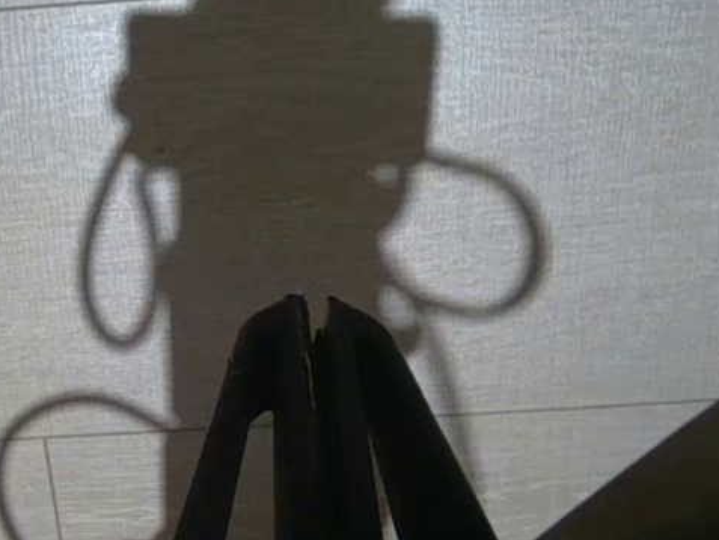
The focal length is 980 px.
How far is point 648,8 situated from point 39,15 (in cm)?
25.1

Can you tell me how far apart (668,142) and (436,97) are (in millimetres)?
103

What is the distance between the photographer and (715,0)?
0.44 m

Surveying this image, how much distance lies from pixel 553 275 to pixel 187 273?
166 millimetres

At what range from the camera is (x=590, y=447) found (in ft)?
1.60

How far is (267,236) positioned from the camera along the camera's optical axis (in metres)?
0.44

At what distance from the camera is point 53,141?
16.49 inches

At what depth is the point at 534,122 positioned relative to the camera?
44.2cm

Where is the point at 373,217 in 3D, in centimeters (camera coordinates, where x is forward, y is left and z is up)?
(44.5, -0.5, 2.2)

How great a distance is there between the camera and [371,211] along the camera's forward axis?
0.44 meters

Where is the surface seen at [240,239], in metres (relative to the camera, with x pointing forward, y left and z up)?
(0.441, 0.054, 0.013)

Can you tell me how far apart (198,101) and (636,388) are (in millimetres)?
244

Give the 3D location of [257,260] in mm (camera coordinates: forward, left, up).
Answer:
(444, 47, 4)

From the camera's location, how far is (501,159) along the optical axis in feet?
1.46

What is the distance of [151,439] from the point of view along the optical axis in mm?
462

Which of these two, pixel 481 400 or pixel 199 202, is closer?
pixel 199 202

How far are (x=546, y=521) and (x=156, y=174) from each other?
258 mm

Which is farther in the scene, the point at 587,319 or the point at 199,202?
the point at 587,319

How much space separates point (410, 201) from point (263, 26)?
0.323 feet

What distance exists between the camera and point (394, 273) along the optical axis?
1.489 feet
